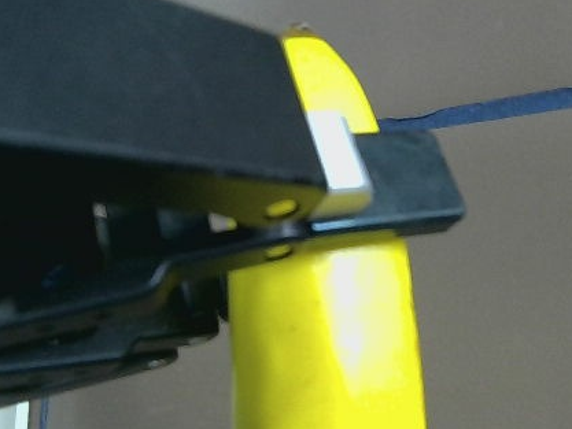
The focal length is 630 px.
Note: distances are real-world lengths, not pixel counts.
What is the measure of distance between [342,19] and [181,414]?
0.849 feet

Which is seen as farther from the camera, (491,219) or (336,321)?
(491,219)

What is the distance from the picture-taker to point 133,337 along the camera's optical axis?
0.122 meters

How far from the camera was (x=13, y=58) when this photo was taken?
0.215 ft

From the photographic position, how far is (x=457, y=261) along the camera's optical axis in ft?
1.012

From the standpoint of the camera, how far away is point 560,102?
0.949 feet

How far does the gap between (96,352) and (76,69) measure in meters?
0.065

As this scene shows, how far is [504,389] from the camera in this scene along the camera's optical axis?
28.9 cm

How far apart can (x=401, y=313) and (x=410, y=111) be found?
0.230 metres

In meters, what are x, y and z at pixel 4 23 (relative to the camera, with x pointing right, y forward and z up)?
(-0.030, 0.066, 0.021)

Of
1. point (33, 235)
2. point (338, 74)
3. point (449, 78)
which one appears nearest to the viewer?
point (33, 235)

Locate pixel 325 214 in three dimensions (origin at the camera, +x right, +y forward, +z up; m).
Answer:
(0.007, 0.106, 0.000)

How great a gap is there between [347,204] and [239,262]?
0.069ft

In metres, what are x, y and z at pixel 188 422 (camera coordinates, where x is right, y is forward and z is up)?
(-0.060, 0.393, -0.128)

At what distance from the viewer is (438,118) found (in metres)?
0.322

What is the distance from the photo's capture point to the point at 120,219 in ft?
0.341

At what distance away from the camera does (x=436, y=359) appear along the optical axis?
1.013 ft

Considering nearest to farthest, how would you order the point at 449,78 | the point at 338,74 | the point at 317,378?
the point at 317,378
the point at 338,74
the point at 449,78

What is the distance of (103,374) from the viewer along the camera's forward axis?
12.5cm

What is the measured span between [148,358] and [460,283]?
0.209m

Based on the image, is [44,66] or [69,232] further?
[69,232]

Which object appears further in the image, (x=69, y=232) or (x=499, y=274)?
(x=499, y=274)

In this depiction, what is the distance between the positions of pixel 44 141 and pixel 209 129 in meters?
0.022
